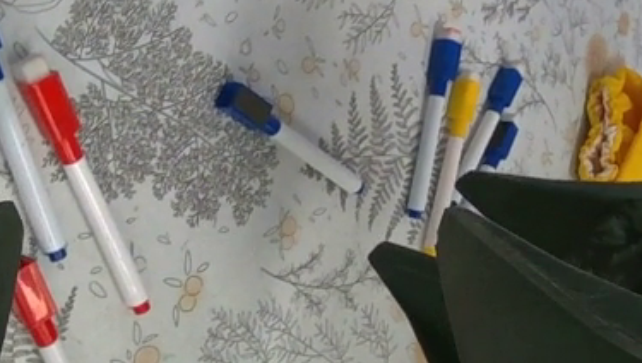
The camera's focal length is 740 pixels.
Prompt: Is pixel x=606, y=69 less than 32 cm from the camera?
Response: no

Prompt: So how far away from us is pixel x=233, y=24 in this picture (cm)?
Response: 32.4 cm

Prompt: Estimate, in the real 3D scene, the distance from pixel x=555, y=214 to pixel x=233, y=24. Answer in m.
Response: 0.159 m

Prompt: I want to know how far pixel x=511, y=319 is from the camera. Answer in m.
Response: 0.116 m

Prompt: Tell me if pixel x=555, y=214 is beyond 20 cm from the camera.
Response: yes

